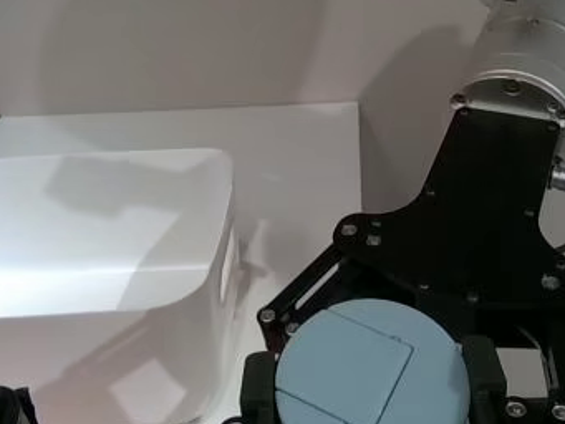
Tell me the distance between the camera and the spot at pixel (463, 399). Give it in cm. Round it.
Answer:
17cm
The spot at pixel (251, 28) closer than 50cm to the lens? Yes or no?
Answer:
no
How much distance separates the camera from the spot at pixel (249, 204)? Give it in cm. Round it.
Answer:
68cm
